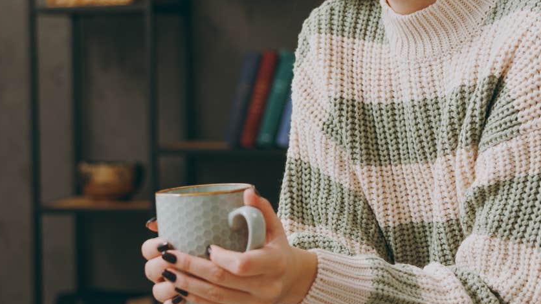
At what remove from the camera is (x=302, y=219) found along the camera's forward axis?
1339mm

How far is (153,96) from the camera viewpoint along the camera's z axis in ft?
9.36

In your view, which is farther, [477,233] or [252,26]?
[252,26]

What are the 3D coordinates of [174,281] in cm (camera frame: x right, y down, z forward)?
(-8, 11, 96)

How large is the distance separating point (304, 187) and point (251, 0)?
178cm

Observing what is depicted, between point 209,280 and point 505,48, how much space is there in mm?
423

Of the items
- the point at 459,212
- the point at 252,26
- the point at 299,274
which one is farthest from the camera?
the point at 252,26

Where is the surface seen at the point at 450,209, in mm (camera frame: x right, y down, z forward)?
(198, 64, 1234)

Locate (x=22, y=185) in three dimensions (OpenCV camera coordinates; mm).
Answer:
(-704, 94, 3229)

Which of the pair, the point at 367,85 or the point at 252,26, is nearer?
the point at 367,85

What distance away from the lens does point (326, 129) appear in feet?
4.35

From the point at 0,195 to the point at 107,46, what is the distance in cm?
53

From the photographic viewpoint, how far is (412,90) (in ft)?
4.15

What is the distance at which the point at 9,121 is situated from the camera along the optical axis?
10.6ft

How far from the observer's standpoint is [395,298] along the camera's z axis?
3.44ft

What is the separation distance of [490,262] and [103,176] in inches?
76.6

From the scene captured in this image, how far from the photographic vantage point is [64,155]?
3.22 metres

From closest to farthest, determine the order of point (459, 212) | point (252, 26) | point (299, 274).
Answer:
1. point (299, 274)
2. point (459, 212)
3. point (252, 26)

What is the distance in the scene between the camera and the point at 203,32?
310 centimetres

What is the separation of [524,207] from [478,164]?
0.08 m

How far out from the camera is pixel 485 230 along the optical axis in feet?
3.63

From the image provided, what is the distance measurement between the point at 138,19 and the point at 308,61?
183 centimetres

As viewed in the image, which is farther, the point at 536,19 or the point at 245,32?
the point at 245,32
